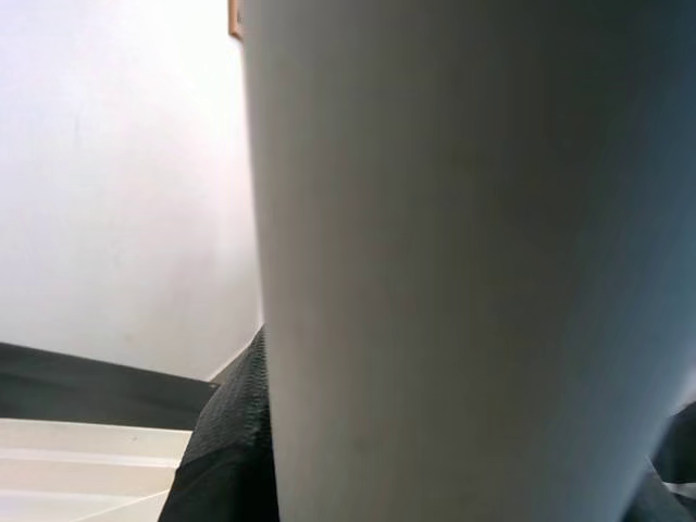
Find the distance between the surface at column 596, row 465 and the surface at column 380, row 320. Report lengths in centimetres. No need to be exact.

~3 centimetres

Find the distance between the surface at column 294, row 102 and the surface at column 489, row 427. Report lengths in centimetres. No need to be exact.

~5 centimetres

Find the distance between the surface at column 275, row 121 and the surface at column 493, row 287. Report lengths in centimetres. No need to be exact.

~4 centimetres

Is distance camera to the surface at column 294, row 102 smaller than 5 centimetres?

No

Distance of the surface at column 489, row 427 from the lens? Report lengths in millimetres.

Roughly 57 millimetres from the viewpoint.

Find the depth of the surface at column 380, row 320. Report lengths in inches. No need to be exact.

Maybe 2 inches.

